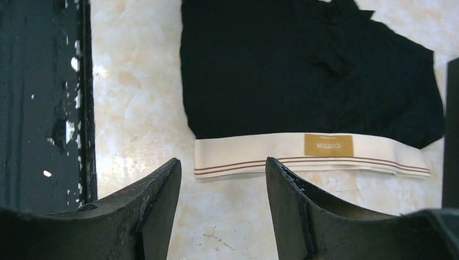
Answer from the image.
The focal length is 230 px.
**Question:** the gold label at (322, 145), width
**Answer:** Around 23 millimetres.

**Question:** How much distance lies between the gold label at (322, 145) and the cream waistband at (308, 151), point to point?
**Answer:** Around 19 millimetres.

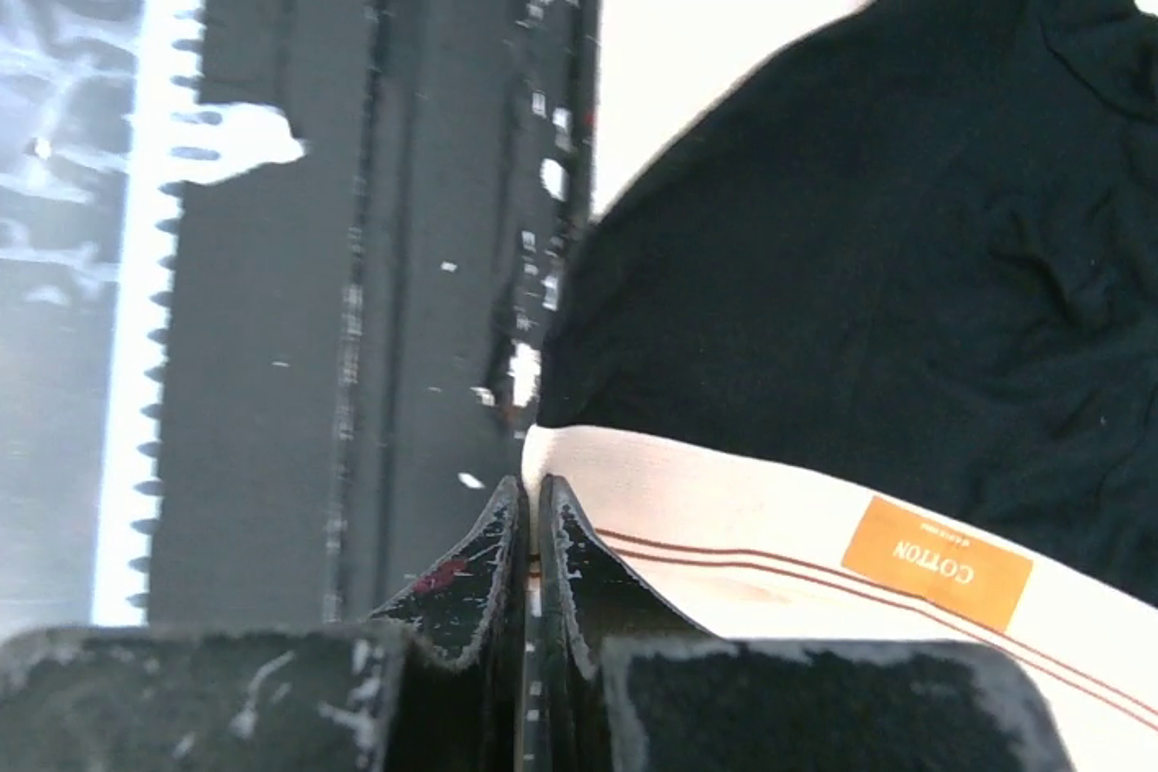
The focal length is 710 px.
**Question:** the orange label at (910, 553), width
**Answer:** Around 23 millimetres.

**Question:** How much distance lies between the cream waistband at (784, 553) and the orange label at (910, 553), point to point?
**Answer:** Around 39 millimetres.

